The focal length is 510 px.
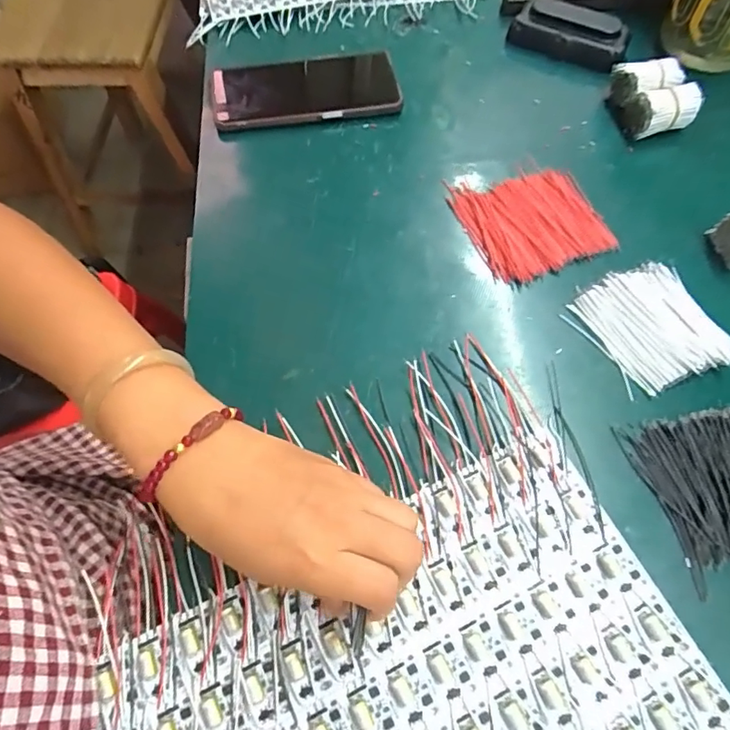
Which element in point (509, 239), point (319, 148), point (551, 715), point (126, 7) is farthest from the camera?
point (126, 7)

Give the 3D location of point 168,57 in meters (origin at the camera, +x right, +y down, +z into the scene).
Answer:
(-0.439, -0.686, 1.137)

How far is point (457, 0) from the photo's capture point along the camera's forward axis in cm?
50.7

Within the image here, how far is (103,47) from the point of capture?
115.1 cm

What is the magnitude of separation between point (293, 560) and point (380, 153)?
334mm

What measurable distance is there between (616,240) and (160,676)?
41.4 centimetres

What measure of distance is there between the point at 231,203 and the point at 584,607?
36.8cm

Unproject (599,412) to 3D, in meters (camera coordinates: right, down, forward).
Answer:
(0.153, 0.031, 0.333)

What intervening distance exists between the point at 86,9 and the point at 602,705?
1454mm

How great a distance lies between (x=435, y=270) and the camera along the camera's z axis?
0.379 metres

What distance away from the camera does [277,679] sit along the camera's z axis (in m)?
0.267

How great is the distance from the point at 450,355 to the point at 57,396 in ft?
1.984

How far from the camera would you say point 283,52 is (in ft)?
1.555

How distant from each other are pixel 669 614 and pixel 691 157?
0.358 metres

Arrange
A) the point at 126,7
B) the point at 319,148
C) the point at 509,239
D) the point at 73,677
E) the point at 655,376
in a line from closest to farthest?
the point at 73,677 < the point at 655,376 < the point at 509,239 < the point at 319,148 < the point at 126,7

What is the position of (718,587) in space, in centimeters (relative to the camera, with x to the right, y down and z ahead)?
(19.9, 12.5, 28.7)

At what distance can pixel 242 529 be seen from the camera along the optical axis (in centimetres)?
23.5

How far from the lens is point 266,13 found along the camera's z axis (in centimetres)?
49.5

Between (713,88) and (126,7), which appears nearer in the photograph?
(713,88)

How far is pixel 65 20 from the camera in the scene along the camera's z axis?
3.714 ft

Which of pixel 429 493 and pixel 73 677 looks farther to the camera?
pixel 429 493

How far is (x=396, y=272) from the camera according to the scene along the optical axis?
1.242 feet

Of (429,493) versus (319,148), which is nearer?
(429,493)
